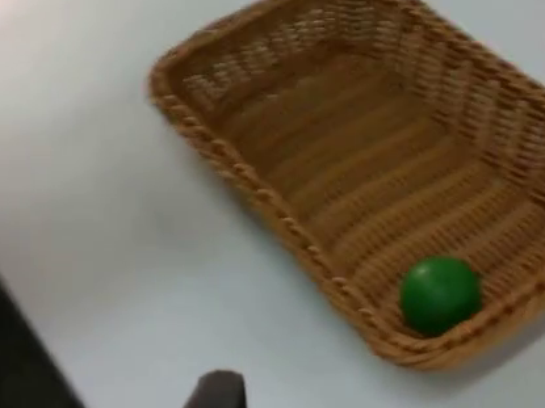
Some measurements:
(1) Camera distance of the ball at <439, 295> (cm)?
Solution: 41.4
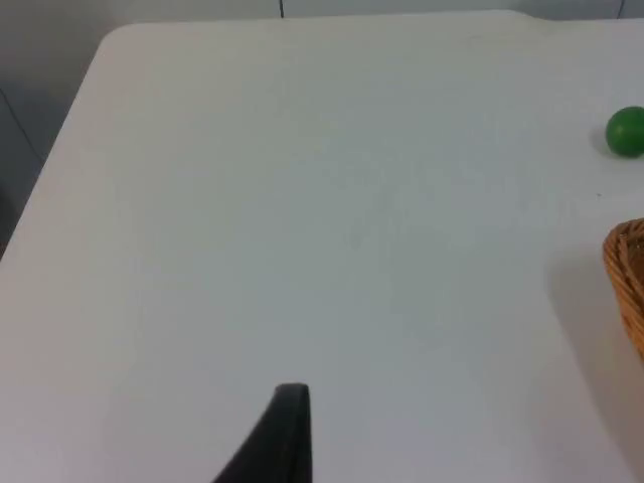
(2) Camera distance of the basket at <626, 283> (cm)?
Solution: 43.4
